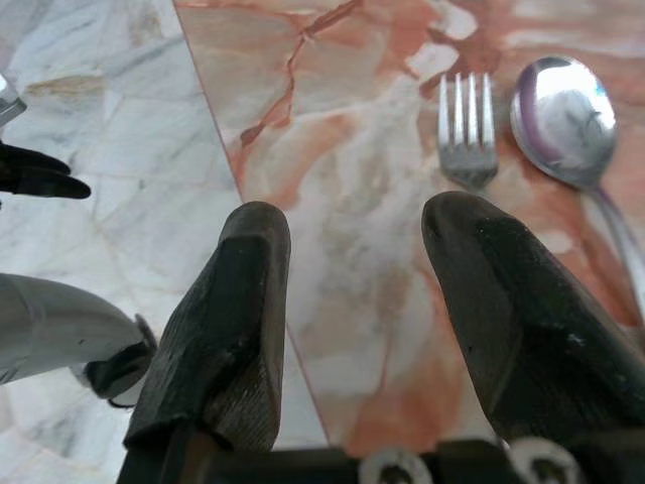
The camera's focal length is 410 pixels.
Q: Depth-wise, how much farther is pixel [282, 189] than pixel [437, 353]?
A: 4.7 cm
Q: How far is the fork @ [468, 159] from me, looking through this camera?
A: 17.5 cm
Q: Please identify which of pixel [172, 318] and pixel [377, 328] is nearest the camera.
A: pixel [172, 318]
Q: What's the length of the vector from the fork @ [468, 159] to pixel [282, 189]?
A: 8.2 cm
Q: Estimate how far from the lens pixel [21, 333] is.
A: 36.0 cm
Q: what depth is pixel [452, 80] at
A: 20.7 cm
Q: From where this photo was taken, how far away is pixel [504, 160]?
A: 17.2 cm
